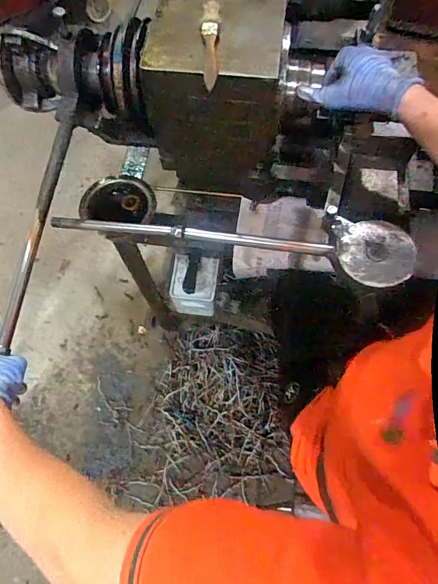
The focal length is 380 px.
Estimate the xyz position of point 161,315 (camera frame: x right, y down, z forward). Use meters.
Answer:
(-0.216, 0.087, 1.419)

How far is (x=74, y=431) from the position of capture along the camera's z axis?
1258 mm

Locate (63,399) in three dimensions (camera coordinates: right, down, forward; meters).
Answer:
(-0.536, 0.370, 1.302)

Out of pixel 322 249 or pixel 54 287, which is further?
pixel 54 287

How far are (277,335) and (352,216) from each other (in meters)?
0.59

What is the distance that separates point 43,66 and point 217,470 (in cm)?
112.6

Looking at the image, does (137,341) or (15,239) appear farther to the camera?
(15,239)

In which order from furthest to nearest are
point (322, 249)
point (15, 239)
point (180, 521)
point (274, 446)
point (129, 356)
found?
point (15, 239)
point (129, 356)
point (274, 446)
point (322, 249)
point (180, 521)

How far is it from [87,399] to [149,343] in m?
0.28

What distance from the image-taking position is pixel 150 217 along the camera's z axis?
724mm

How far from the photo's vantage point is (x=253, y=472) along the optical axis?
1.19 meters

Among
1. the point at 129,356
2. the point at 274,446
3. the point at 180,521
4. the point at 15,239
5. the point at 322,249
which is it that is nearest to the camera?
the point at 180,521

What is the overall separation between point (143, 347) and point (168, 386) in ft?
0.59

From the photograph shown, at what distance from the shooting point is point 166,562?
21.7 centimetres

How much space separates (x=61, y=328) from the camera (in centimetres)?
139.7

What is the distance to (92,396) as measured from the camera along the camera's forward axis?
1.30m

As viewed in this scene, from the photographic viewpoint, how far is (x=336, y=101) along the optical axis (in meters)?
0.47

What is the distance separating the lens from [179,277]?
742mm

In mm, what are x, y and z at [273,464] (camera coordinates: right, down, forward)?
(171, 542, 1189)

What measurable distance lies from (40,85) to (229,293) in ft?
2.18

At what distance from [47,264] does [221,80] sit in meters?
1.24

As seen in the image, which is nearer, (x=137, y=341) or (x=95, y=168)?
(x=137, y=341)

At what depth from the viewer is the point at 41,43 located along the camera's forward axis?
21.24 inches
